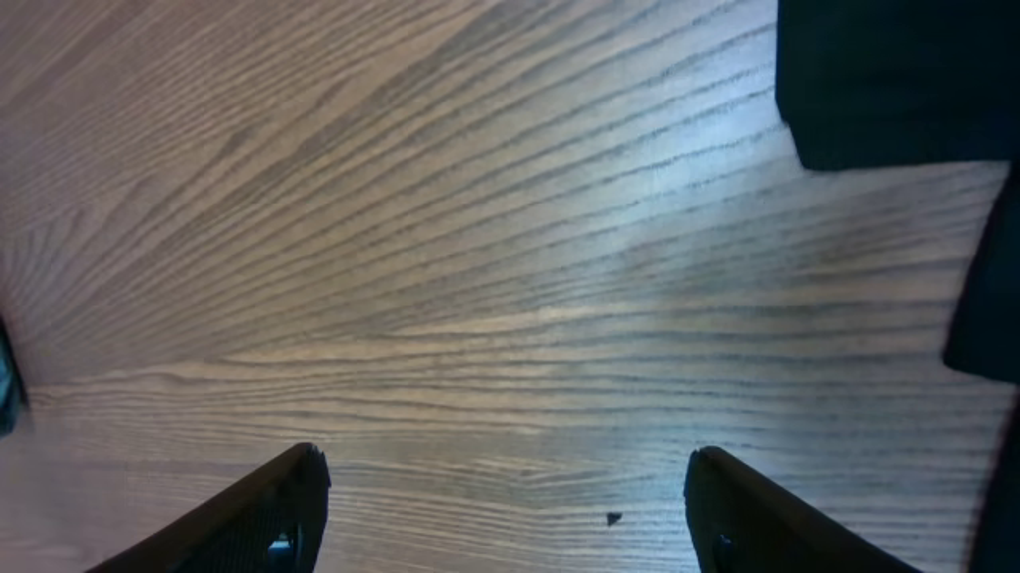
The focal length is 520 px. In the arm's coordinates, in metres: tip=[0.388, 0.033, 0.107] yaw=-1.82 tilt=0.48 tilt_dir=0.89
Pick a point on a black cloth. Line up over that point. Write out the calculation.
Black cloth: pixel (893, 80)
Going straight down, the gripper lands at: (636, 313)
Offset right in the picture ≈ 0.069 m
Offset up in the picture ≈ 0.079 m
Picture right, in the arm's axes = (cos(yaw), sin(yaw)) = (cos(-1.82), sin(-1.82)) = (-0.247, -0.969)
Picture up, in the arm's axes = (-sin(yaw), cos(yaw)) = (0.969, -0.247)
Move = offset right · picture right + offset up · picture up = 0.069 · (-0.247, -0.969) + 0.079 · (0.969, -0.247) = (0.060, -0.086) m
Goal = tip + move = (0.388, 0.033) + (0.060, -0.086) = (0.448, -0.053) m
Length of the move = √(0.060² + (-0.086)²) = 0.105 m
Lined up before the move (within 0.02 m)? 0.105 ≥ 0.02, so no
